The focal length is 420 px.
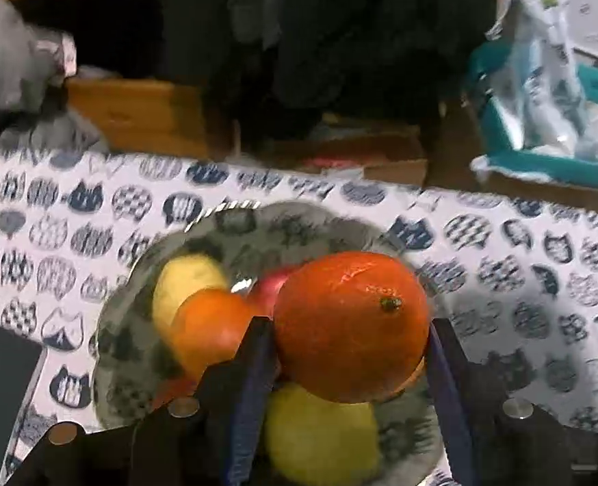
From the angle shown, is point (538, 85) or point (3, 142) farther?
point (3, 142)

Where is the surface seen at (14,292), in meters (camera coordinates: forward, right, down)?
(0.323, -0.266, 0.049)

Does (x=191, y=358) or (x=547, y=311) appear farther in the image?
(x=547, y=311)

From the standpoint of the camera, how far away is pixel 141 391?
283 millimetres

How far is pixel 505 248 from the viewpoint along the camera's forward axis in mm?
336

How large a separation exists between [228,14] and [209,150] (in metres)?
0.36

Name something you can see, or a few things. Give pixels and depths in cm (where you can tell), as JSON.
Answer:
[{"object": "lemon", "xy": [187, 285]}, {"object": "green patterned bowl", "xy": [115, 339], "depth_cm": 28.2}]

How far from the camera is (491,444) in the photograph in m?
0.07

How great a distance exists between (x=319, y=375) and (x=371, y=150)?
27.87 inches

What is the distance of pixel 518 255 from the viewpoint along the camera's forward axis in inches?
13.06

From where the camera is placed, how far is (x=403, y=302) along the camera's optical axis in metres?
0.10

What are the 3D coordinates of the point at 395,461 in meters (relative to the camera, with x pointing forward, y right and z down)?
(0.260, 0.063, 0.153)

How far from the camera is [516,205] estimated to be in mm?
367

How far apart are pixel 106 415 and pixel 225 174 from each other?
0.24 metres

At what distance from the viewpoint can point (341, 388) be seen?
107 millimetres

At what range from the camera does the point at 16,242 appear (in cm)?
34.1

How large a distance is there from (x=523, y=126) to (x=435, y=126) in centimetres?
19.6

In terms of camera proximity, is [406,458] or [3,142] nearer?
[406,458]
